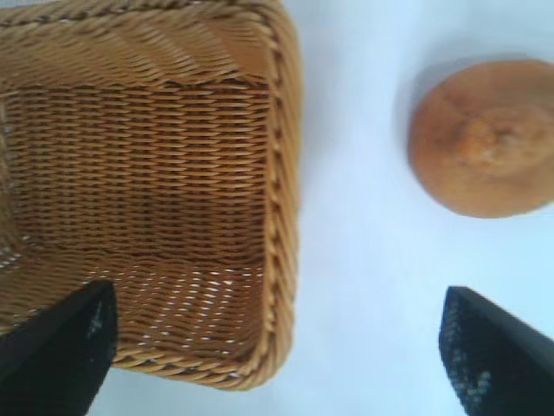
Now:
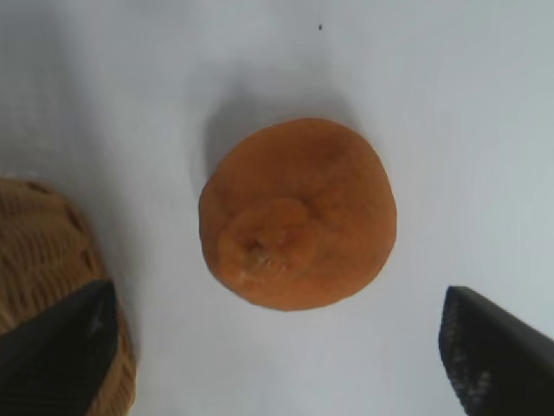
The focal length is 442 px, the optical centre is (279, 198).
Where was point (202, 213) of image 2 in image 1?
[429, 113]
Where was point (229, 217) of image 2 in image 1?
[470, 114]
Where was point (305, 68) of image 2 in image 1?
out of view
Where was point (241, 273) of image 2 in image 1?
[485, 152]
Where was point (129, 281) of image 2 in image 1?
[311, 171]
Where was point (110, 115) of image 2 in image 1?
[342, 27]
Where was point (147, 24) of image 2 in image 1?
out of view
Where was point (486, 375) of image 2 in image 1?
on the gripper
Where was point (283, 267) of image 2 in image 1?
[525, 154]
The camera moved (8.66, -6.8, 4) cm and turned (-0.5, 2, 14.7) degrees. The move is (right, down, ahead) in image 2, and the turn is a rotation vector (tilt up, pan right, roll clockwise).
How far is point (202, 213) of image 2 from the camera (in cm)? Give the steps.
Match in image 1: (429, 113)
Lens distortion: small
With the camera's turn undone = (429, 113) rotated by (0.5, -2, -14.7) degrees = (386, 77)
Parallax in x = 386 - 202 = 184 px
Pixels from centre = 386 - 279 = 107 px
Depth = (focal length * move right - pixels from centre * move ahead) / parallax = (442 * 8.66 - 107 * 4) / 184 = (3827.72 - 428) / 184 = 3399.72 / 184 = 18.5 cm
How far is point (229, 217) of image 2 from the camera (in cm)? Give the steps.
Match in image 1: (470, 114)
Lens distortion: small
With the camera's turn undone = (470, 114) rotated by (0.5, -2, -14.7) degrees = (425, 68)
Parallax in x = 425 - 229 = 196 px
Pixels from centre = 425 - 279 = 146 px
Depth = (focal length * move right - pixels from centre * move ahead) / parallax = (442 * 8.66 - 146 * 4) / 196 = (3827.72 - 584) / 196 = 3243.72 / 196 = 16.5 cm
